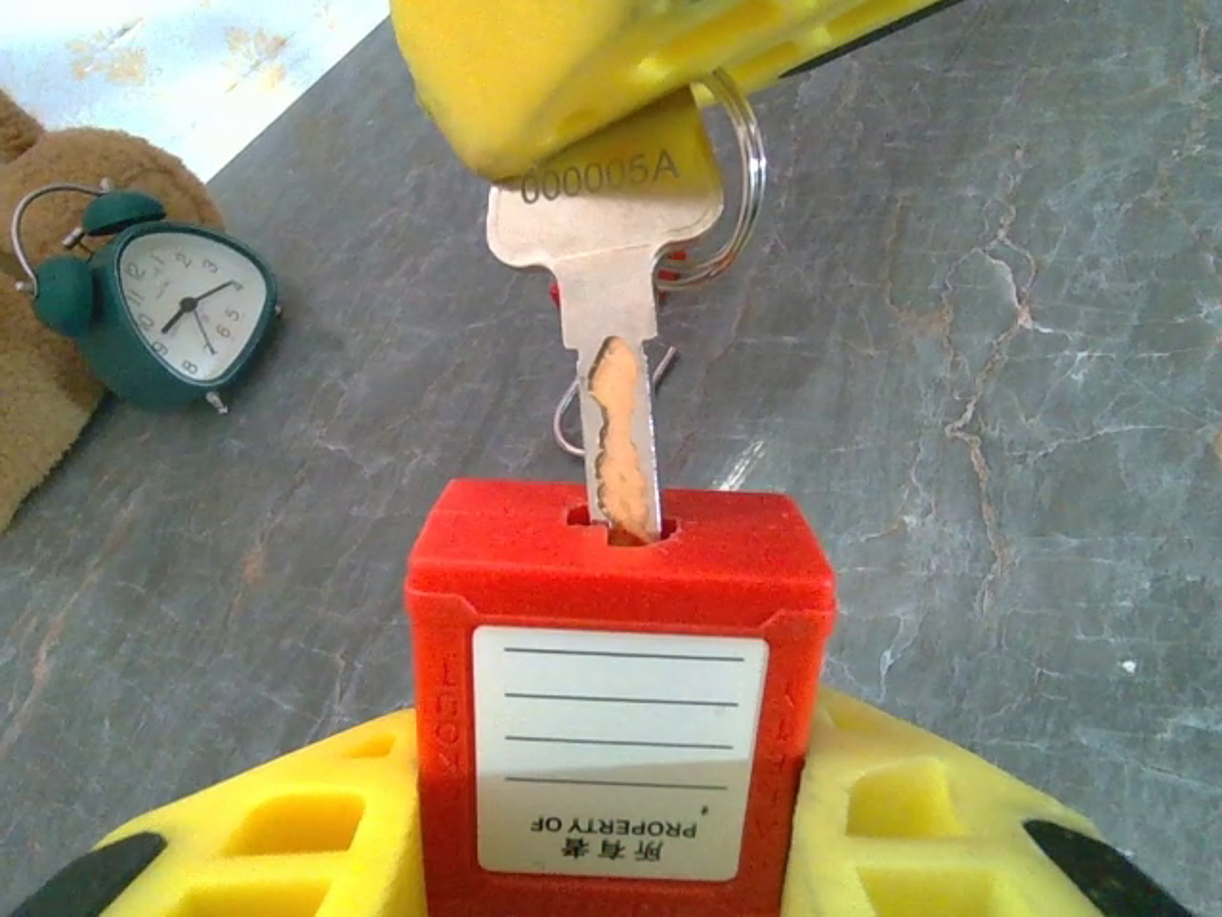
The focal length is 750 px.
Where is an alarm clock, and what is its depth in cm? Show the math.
Position in the image: (167, 310)
Edge pixels: (93, 369), (168, 221)
Size in the image = sqrt((168 - 93)^2 + (369 - 221)^2) = 166 px
Real size: about 7.9 cm
Depth = focal length * real size / size in the image = 750 * 7.9 / 166 = 35.7 cm
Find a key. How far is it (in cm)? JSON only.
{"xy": [592, 214], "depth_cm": 7.4}
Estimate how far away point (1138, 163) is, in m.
0.264
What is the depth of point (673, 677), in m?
0.068
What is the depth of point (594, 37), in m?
0.051
